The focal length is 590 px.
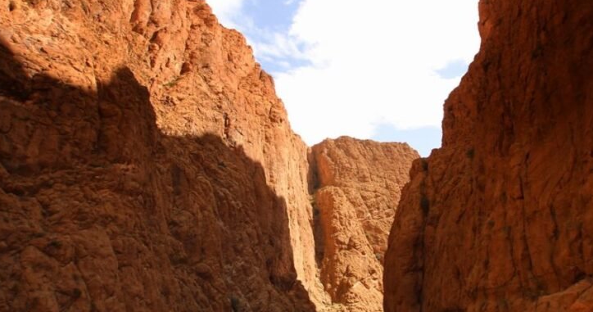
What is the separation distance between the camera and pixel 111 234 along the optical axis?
84.6 feet

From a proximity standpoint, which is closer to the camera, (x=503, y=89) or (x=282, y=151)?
(x=503, y=89)

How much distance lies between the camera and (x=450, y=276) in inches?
1466

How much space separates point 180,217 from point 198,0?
26.0 meters

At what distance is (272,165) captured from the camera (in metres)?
60.8

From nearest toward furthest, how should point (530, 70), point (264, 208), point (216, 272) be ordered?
point (530, 70) → point (216, 272) → point (264, 208)

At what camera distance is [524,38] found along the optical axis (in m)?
21.8

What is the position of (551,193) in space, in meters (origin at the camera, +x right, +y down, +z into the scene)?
(8.34, 1.23, 19.02)

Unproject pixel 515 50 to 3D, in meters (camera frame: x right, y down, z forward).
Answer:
(8.59, -4.14, 22.74)

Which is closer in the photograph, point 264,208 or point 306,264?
point 264,208

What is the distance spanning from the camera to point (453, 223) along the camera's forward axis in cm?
3813

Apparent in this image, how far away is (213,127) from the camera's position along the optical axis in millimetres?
47807

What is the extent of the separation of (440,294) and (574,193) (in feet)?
74.3

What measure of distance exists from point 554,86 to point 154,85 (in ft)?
97.6

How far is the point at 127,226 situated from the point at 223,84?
1058 inches

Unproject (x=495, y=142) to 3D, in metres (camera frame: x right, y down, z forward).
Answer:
(8.45, -0.56, 24.83)

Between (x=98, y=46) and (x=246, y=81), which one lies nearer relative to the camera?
(x=98, y=46)

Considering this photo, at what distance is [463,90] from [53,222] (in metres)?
29.2

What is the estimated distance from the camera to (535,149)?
2069 centimetres

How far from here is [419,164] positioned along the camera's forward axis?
168 ft

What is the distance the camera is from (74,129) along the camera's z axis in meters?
25.9

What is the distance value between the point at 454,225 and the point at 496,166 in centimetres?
1376

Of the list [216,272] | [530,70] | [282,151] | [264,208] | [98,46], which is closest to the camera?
[530,70]
